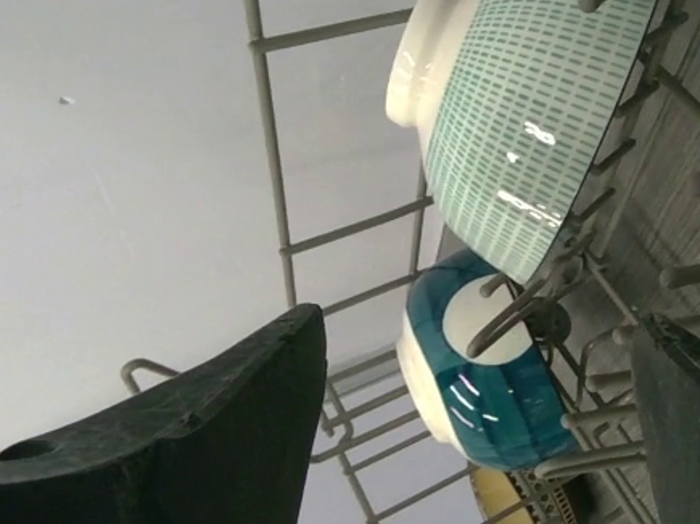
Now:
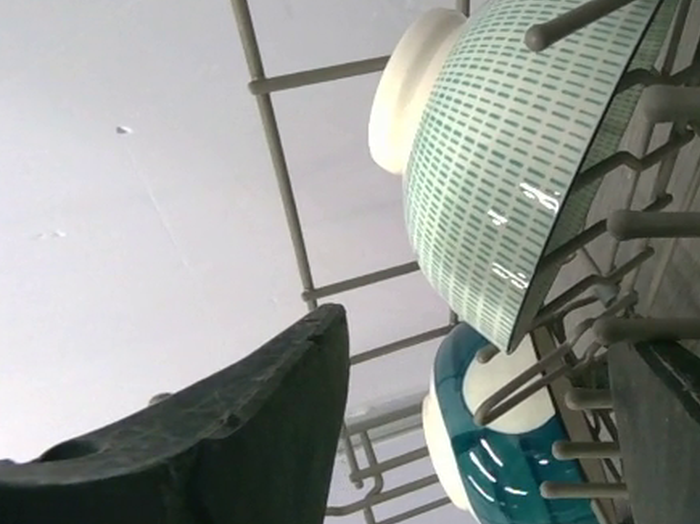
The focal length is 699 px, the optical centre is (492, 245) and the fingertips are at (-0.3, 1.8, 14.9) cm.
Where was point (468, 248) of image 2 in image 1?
[507, 187]
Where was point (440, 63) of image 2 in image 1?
[462, 22]
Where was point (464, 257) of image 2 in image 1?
[502, 195]
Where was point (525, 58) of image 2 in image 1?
[558, 18]
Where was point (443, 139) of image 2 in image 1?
[481, 91]
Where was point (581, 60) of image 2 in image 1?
[608, 19]
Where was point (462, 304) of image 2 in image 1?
[492, 239]
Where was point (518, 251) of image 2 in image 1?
[558, 187]
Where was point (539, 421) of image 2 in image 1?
[518, 352]
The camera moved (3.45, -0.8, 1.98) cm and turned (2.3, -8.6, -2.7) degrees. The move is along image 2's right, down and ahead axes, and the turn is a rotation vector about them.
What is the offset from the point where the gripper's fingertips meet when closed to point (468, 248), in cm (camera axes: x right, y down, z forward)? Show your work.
Match in image 1: (507, 187)
Lens distortion: small
Corrected for the turn = (507, 187) rotated by (-2.3, 8.6, 2.7) degrees = (615, 218)
Shift in x = 615 - 468 = 147 px
Pixels from centre = 615 - 492 = 123 px
Depth = (focal length * move right - pixels from centre * move ahead) / shift = (699 * 3.45 - 123 * 1.98) / 147 = (2411.55 - 243.54) / 147 = 2168.01 / 147 = 14.7 cm
Right of the camera = (x - centre x) * depth / focal length = (468 - 492) * 14.7 / 699 = -0.5 cm
Down from the camera = (y - centre y) * depth / focal length = (248 - 245) * 14.7 / 699 = 0.1 cm
From the fingertips = (right, down, depth) - fingertips = (-0.5, 0.1, 14.7) - (-0.3, 1.8, 14.9) = (-0.2, -1.7, -0.2) cm
Between the fingers? maybe
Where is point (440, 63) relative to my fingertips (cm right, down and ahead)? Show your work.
Match in image 1: (462, 22)
Lens distortion: small
Corrected for the turn = (462, 22) rotated by (-2.3, 8.6, 2.7) degrees = (577, 53)
Shift in x = 577 - 440 = 137 px
Pixels from centre = 577 - 492 = 85 px
Depth = (focal length * move right - pixels from centre * move ahead) / shift = (699 * 3.45 - 85 * 1.98) / 137 = (2411.55 - 168.3) / 137 = 2243.25 / 137 = 16.4 cm
Right of the camera = (x - centre x) * depth / focal length = (440 - 492) * 16.4 / 699 = -1.2 cm
Down from the camera = (y - centre y) * depth / focal length = (63 - 245) * 16.4 / 699 = -4.3 cm
From the fingertips = (right, down, depth) - fingertips = (-1.2, -4.3, 16.4) - (-0.3, 1.8, 14.9) = (-0.9, -6.1, 1.5) cm
Between the fingers? no
